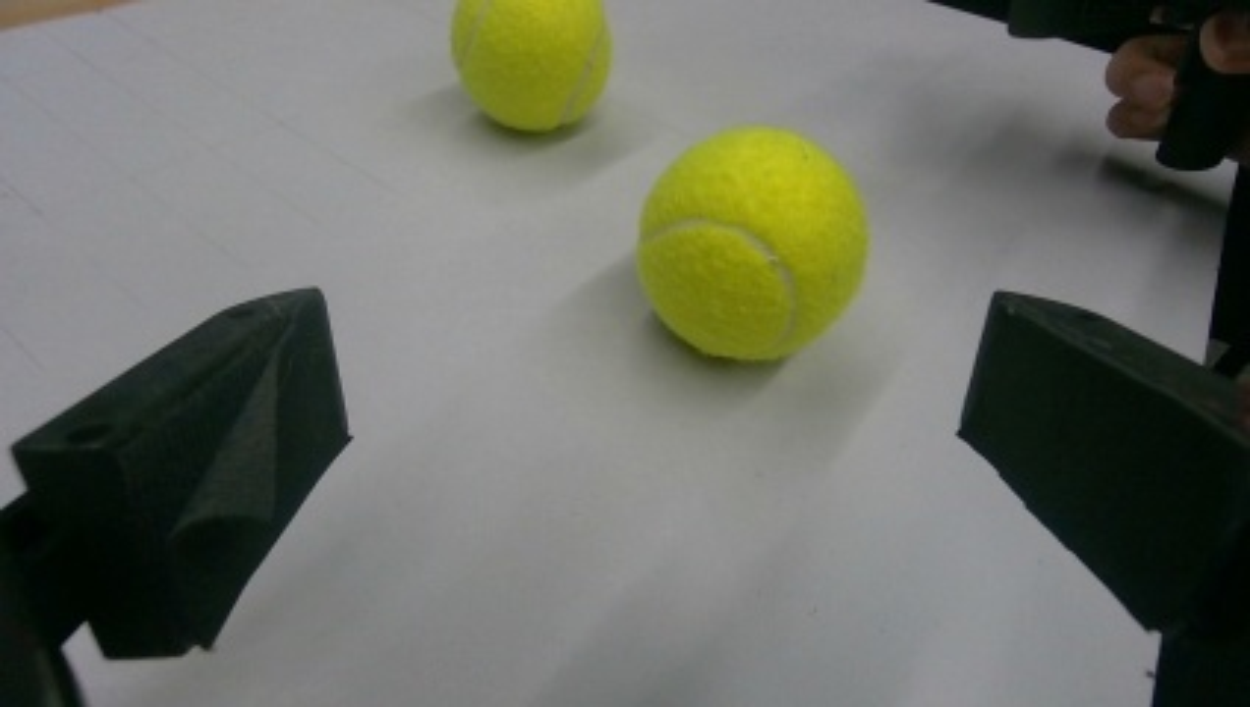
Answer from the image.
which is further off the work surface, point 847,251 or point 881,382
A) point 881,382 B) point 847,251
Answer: B
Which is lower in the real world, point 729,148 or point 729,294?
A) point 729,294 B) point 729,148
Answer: A
